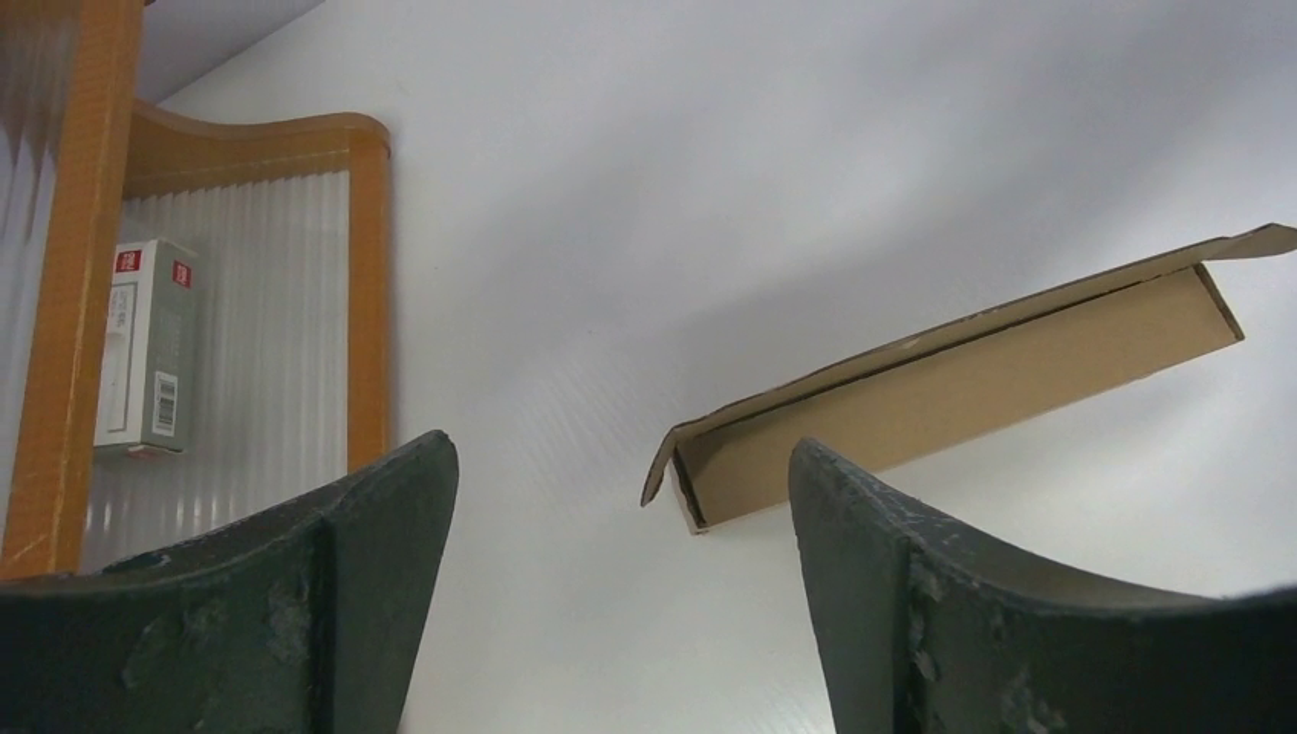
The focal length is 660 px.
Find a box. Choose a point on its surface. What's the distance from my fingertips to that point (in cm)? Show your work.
Where the fingertips would meet: at (619, 449), depth ~ 14.9 cm
Box: at (952, 383), depth ~ 22.1 cm
Ahead = object depth - fingertip depth = 22.1 - 14.9 = 7.2 cm
Right of the fingertips ~ 10.9 cm
Down from the fingertips ~ -1.4 cm
Total distance = sqrt(ahead**2 + right**2 + down**2) = sqrt(7.2**2 + 10.9**2 + (-1.4)**2) = 13.1 cm
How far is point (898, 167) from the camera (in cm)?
38.7
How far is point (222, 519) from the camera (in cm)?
35.1
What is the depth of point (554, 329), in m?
0.372
